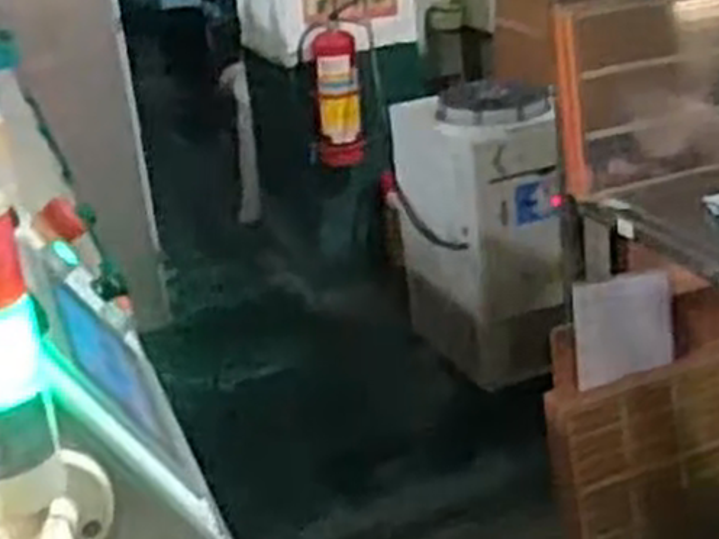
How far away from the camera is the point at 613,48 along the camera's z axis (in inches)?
99.56

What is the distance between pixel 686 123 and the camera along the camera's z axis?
2387mm

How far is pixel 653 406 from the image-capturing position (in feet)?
7.294

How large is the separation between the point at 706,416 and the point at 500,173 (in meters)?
0.808

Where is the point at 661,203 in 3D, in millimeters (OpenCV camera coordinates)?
(565, -122, 2118)

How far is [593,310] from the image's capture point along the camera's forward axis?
87.48 inches

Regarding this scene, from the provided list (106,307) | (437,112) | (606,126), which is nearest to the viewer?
(106,307)

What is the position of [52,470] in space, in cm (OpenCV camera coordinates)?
(-14.7, 9.6, 58.7)

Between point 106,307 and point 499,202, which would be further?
point 499,202

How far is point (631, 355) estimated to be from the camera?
2.273 m

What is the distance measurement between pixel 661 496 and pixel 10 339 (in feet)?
6.286

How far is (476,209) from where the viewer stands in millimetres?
2820

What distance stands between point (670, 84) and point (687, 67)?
77 millimetres

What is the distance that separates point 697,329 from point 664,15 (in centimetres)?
67.4

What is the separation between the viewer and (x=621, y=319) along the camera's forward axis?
7.414 feet

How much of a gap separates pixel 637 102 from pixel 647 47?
0.408 ft

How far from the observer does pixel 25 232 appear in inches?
37.11

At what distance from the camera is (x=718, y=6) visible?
2.294m

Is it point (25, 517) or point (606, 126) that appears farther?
point (606, 126)

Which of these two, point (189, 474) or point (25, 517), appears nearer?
point (25, 517)

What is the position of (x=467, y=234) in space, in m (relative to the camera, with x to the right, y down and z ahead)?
(0.269, -0.089, 2.864)

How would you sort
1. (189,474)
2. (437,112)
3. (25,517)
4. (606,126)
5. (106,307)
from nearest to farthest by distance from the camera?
(25,517) → (189,474) → (106,307) → (606,126) → (437,112)

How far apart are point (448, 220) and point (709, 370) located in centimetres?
85.7
